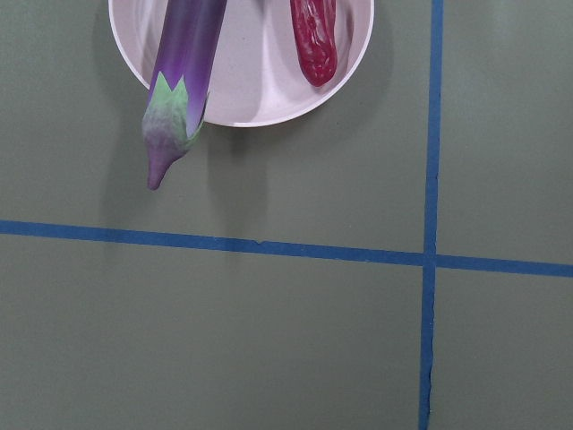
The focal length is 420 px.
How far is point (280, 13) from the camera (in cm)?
33.4
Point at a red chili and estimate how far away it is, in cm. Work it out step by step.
Location: (313, 15)
Edges: (297, 43), (334, 42)
Size in the image = √((334 − 297)² + (43 − 42)²) = 37 px
Real size ≈ 2.8 cm
Distance = focal length × real size / size in the image = 420 × 2.8 / 37 = 31.8 cm
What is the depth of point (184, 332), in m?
0.31
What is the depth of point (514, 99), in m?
0.34
